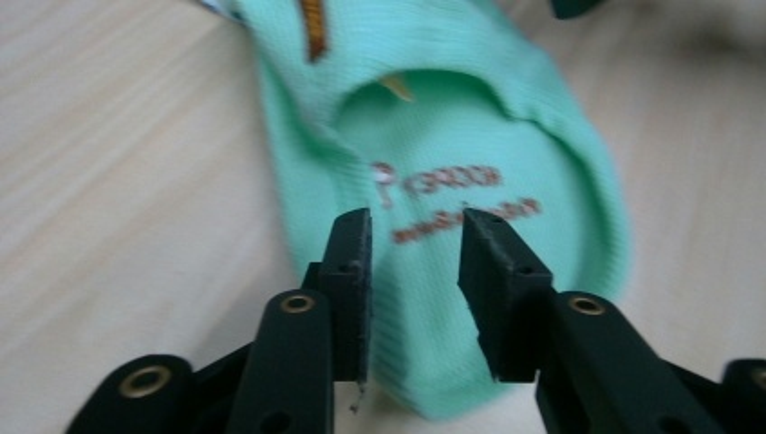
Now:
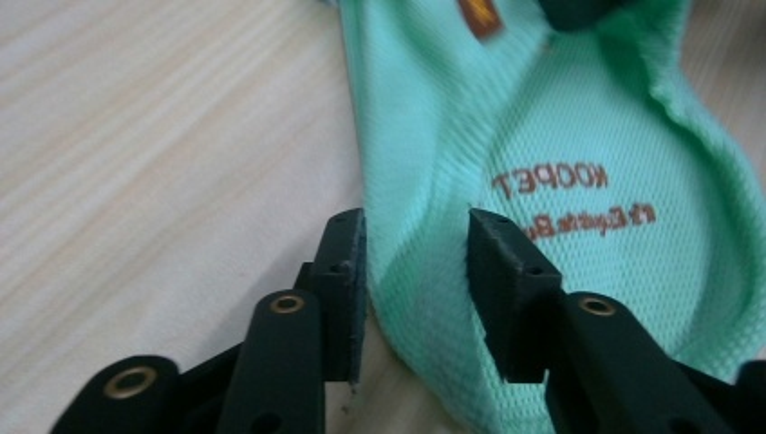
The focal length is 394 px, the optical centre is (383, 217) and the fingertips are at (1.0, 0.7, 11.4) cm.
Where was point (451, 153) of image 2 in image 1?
[352, 162]
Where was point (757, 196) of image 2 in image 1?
[614, 189]
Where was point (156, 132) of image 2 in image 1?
[99, 151]
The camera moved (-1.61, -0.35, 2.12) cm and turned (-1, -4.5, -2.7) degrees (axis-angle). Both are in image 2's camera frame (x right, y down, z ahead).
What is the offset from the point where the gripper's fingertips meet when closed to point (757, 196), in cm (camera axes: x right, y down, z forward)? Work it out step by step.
Match in image 1: (614, 189)
Lens distortion: small
Corrected for the turn = (614, 189) rotated by (1, 4.5, 2.7) degrees = (659, 193)
Disparity in x = 659 - 757 = -98 px
Pixels from centre = 659 - 383 = 276 px
Depth = (focal length * move right - pixels from centre * move ahead) / disparity = (394 * (-1.61) - 276 * 2.12) / (-98) = (-634.34 - 585.12) / (-98) = -1219.46 / (-98) = 12.4 cm
Right of the camera = (x - centre x) * depth / focal length = (757 - 383) * 12.4 / 394 = 11.8 cm
Down from the camera = (y - centre y) * depth / focal length = (196 - 217) * 12.4 / 394 = -0.7 cm
From the fingertips = (right, down, depth) - fingertips = (11.8, -0.7, 12.4) - (1.0, 0.7, 11.4) = (10.8, -1.4, 1.0) cm
Would closing now pinch that exact spot? no
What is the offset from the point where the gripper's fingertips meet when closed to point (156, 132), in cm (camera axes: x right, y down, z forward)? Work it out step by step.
Match in image 1: (99, 151)
Lens distortion: small
Corrected for the turn = (99, 151) rotated by (1, 4.5, 2.7) degrees = (146, 135)
Disparity in x = 146 - 156 = -10 px
Pixels from centre = 146 - 383 = -237 px
Depth = (focal length * move right - pixels from centre * move ahead) / disparity = (394 * (-1.61) - (-237) * 2.12) / (-10) = (-634.34 - (-502.44)) / (-10) = -131.9 / (-10) = 13.2 cm
Right of the camera = (x - centre x) * depth / focal length = (156 - 383) * 13.2 / 394 = -7.6 cm
Down from the camera = (y - centre y) * depth / focal length = (132 - 217) * 13.2 / 394 = -2.8 cm
From the fingertips = (right, down, depth) - fingertips = (-7.6, -2.8, 13.2) - (1.0, 0.7, 11.4) = (-8.6, -3.5, 1.8) cm
Would closing now pinch that exact spot? no
